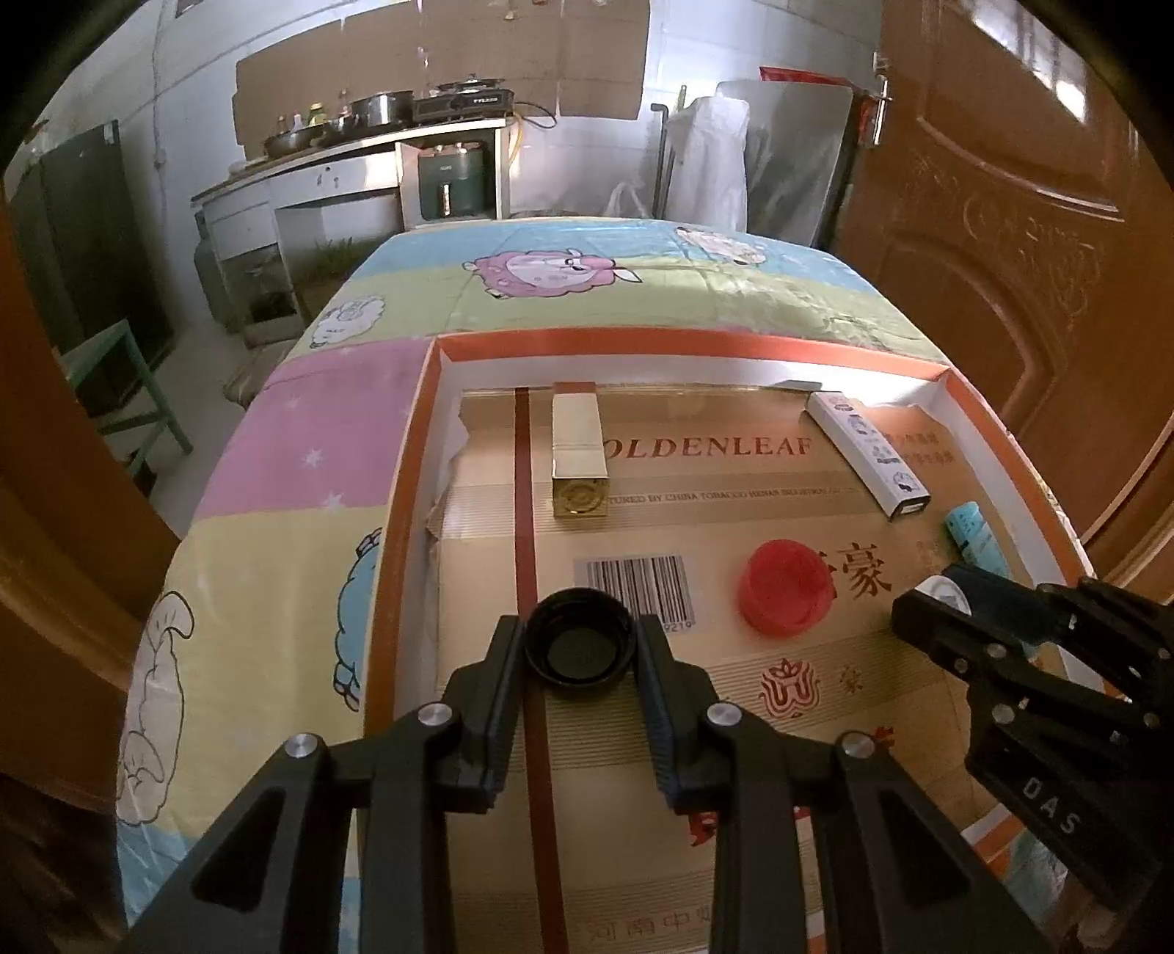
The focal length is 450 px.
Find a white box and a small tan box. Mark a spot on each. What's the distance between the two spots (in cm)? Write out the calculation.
White box: at (878, 465), depth ≈ 16.4 cm
Small tan box: at (577, 432), depth ≈ 15.7 cm
Offset in the image plane ≈ 13.0 cm
Depth offset = 16.4 − 15.7 = 0.7 cm
Distance = √(offset in the image plane² + depth offset²) = √(13.0² + 0.7²) = 13.0 cm
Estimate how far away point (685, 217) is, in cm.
111.5
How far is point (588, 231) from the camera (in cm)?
38.0
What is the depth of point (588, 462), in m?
0.146
